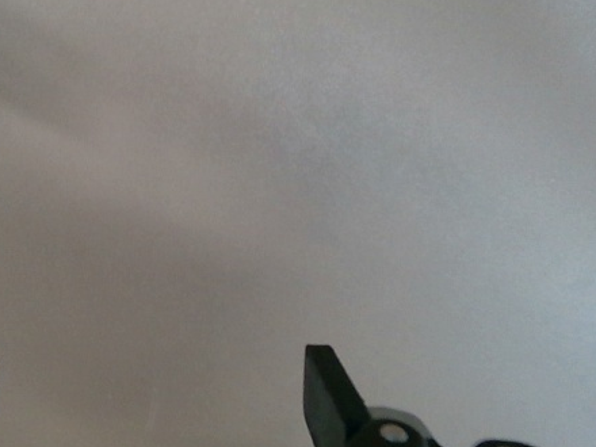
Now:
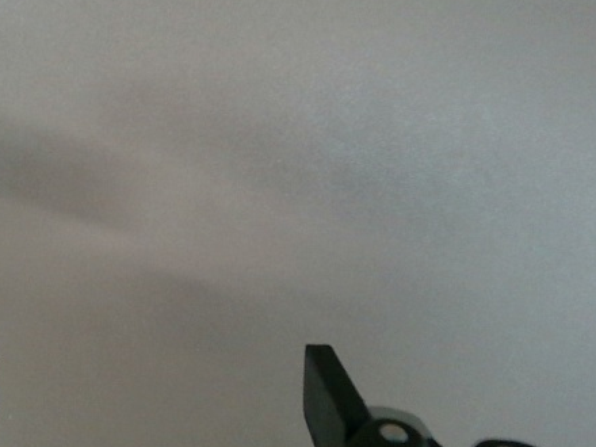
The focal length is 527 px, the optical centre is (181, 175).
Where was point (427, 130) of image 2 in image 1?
[385, 127]
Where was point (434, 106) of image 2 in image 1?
[395, 108]
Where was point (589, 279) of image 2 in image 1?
[482, 269]
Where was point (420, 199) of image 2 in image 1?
[367, 184]
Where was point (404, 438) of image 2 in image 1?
on the gripper
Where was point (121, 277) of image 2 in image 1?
[104, 209]
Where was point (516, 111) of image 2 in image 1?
[459, 124]
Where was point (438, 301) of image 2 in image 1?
[363, 269]
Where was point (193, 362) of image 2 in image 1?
[152, 290]
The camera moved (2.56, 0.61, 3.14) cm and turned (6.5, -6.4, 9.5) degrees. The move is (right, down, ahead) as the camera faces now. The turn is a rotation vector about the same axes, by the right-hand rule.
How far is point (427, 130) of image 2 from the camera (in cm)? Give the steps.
In image 1: (385, 127)
Lens distortion: small
Corrected for the turn = (385, 127) rotated by (-6.5, 6.4, -9.5) degrees = (448, 146)
Parallax in x = 448 - 427 = 21 px
Pixels from centre = 448 - 181 = 267 px
Depth = (focal length · move right - pixels from centre · move ahead) / parallax = (527 · 2.56 - 267 · 3.14) / 21 = (1349.12 - 838.38) / 21 = 510.74 / 21 = 24.3 cm
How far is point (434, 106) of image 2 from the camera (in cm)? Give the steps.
In image 1: (395, 108)
Lens distortion: small
Corrected for the turn = (395, 108) rotated by (-6.5, 6.4, -9.5) degrees = (454, 125)
Parallax in x = 454 - 434 = 20 px
Pixels from centre = 454 - 181 = 273 px
Depth = (focal length · move right - pixels from centre · move ahead) / parallax = (527 · 2.56 - 273 · 3.14) / 20 = (1349.12 - 857.22) / 20 = 491.9 / 20 = 24.6 cm
